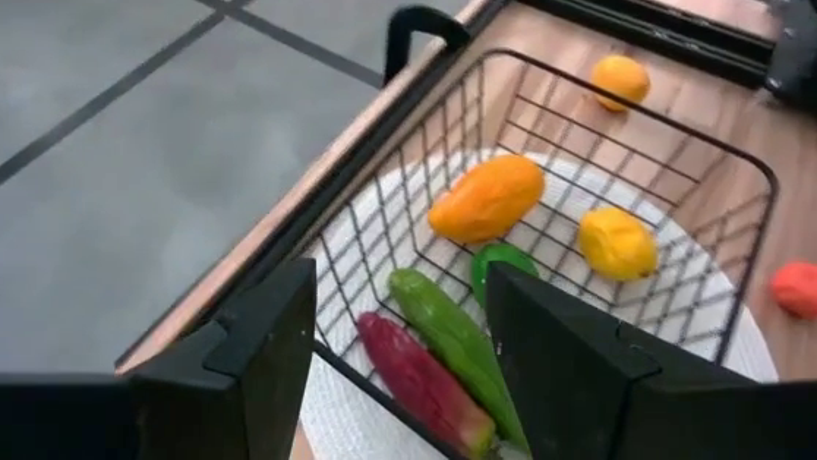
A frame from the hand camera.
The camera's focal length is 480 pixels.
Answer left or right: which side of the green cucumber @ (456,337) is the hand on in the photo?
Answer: left
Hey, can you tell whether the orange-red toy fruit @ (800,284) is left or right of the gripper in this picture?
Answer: right
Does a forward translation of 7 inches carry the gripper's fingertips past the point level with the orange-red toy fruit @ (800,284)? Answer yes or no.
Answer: no
